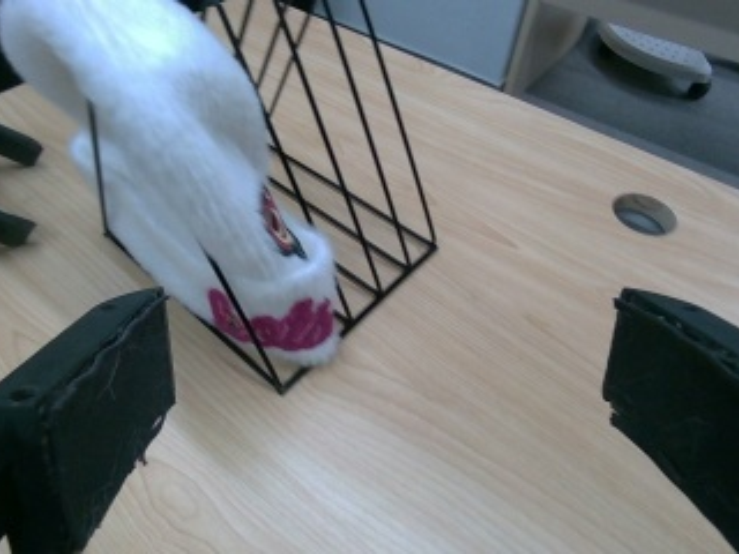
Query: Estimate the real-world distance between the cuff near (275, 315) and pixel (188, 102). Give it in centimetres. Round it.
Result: 12 centimetres
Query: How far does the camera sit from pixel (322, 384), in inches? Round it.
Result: 12 inches
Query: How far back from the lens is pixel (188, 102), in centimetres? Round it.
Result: 19 centimetres
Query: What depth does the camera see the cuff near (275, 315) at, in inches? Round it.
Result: 11 inches
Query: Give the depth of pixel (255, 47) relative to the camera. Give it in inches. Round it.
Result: 22 inches
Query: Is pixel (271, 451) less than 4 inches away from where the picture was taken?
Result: no
